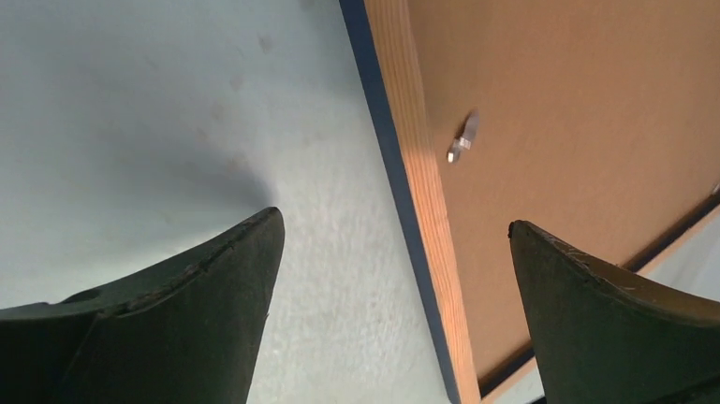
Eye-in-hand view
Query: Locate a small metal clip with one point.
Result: (463, 136)
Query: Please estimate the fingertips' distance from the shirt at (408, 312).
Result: not in view
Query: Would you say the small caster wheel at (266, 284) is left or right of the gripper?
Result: not in view
